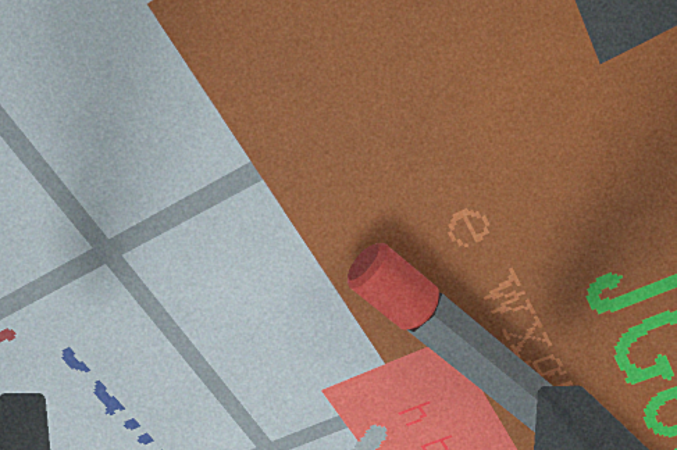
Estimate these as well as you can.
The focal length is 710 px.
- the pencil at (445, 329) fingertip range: 31 mm.
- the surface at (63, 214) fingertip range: 55 mm.
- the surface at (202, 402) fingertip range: 34 mm.
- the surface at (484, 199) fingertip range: 49 mm.
